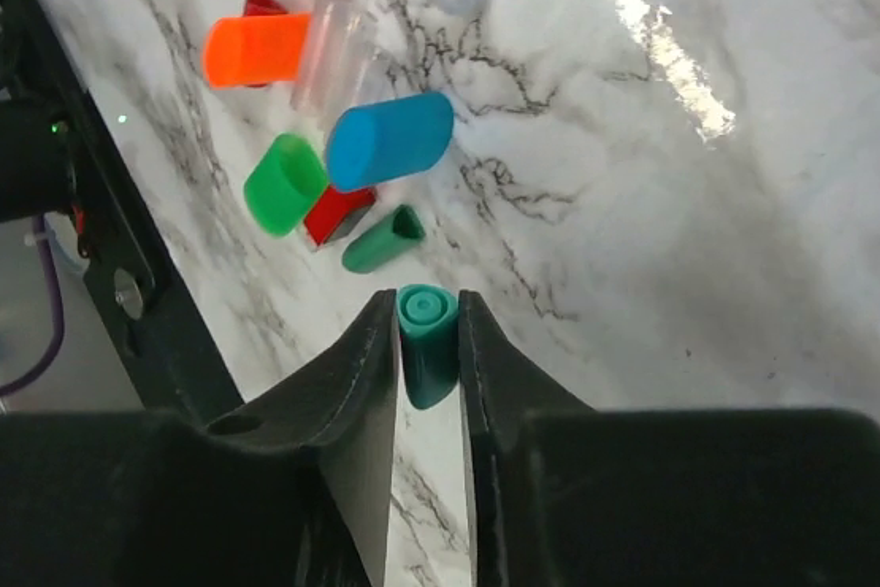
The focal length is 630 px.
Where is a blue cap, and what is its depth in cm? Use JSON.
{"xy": [381, 141], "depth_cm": 15.4}
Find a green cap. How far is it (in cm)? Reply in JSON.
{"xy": [286, 184], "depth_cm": 20.7}
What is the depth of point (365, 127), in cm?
15.3
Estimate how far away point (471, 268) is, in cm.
18.3
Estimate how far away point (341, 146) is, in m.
0.159
